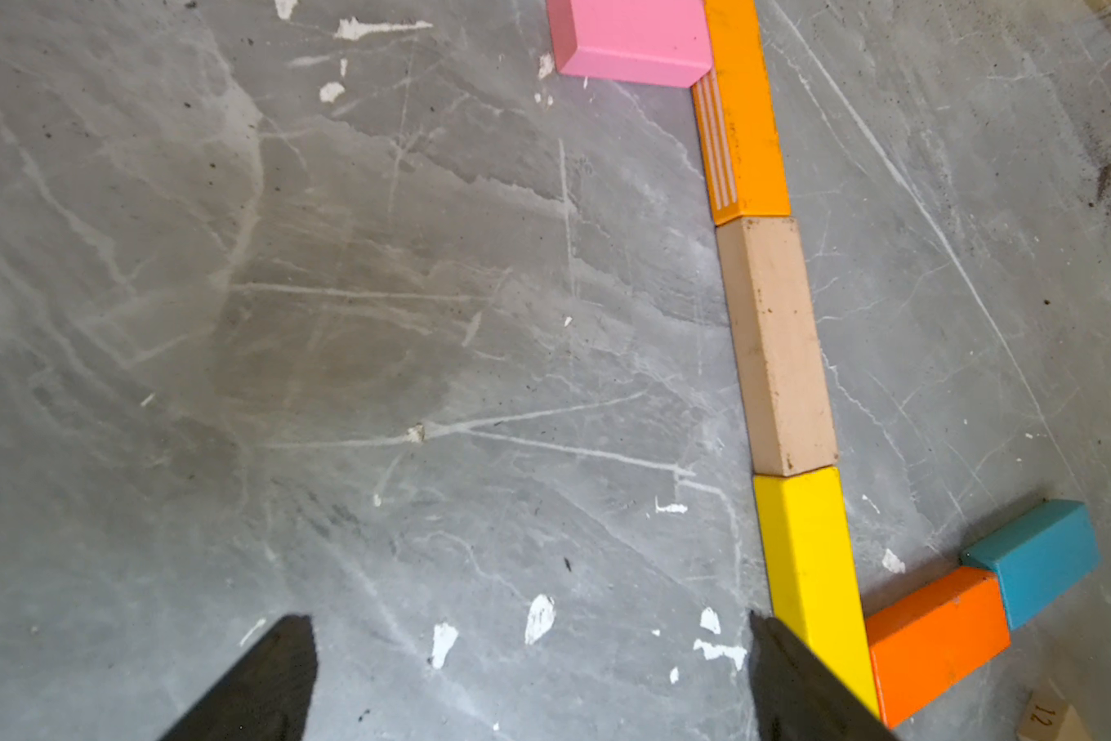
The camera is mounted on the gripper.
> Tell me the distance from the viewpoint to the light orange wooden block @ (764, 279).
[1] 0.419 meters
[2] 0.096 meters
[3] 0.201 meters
[3] 0.201 meters
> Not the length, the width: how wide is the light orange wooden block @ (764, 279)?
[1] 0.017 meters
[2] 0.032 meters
[2] 0.032 meters
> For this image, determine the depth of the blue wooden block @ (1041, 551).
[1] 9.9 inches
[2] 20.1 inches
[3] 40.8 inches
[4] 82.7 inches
[1] 9.9 inches
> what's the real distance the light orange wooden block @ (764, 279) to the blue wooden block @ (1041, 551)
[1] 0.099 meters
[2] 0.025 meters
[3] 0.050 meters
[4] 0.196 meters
[4] 0.196 meters
